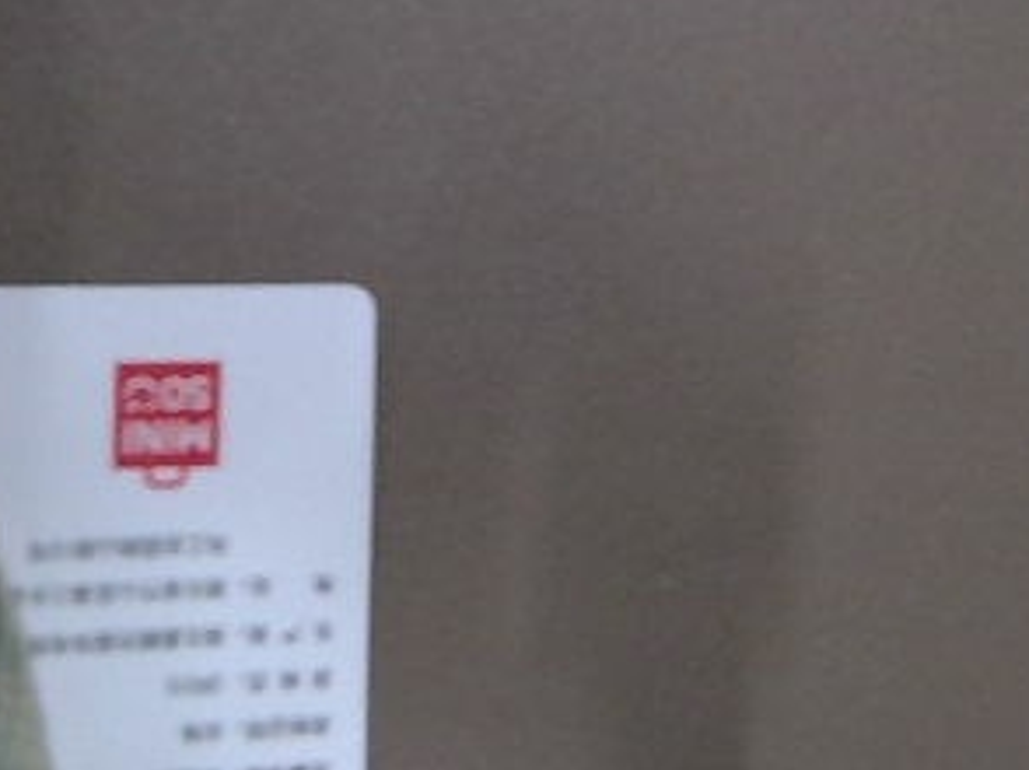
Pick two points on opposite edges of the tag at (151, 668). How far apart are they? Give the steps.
Physical span ≈ 3.3 cm
Edges: (36, 668), (365, 668)
Apparent span = 365 − 36 = 329 px
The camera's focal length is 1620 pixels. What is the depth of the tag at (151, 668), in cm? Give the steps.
Distance from the camera = focal length × physical span ÷ apparent span = 1620 × 3.3 ÷ 329 = 16.2 cm
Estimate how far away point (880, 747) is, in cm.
17.5
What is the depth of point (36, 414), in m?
0.15
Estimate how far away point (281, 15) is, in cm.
16.2
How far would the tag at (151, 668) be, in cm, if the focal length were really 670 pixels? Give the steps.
Distance from the camera = focal length × physical span ÷ apparent span = 670 × 3.3 ÷ 329 = 6.7 cm
